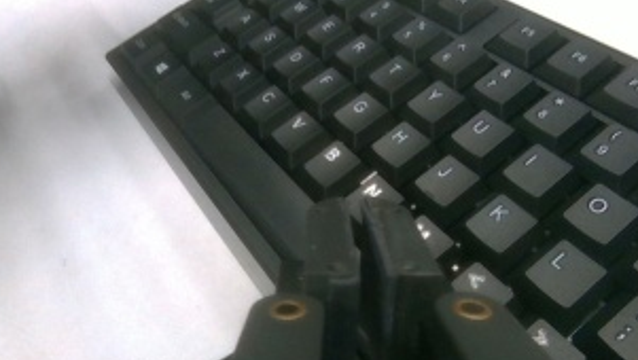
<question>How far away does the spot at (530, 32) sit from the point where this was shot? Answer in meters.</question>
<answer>Roughly 0.154 m.</answer>
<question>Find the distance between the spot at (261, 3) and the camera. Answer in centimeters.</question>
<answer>Roughly 19.9 cm.</answer>
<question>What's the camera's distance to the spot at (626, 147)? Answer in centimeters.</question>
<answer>Roughly 12.3 cm.</answer>
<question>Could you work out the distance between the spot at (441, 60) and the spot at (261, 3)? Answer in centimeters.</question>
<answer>Roughly 8.6 cm.</answer>
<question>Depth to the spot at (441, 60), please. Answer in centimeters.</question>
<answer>Roughly 15.6 cm.</answer>
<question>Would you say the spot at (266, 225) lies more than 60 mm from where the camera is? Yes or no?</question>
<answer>Yes.</answer>
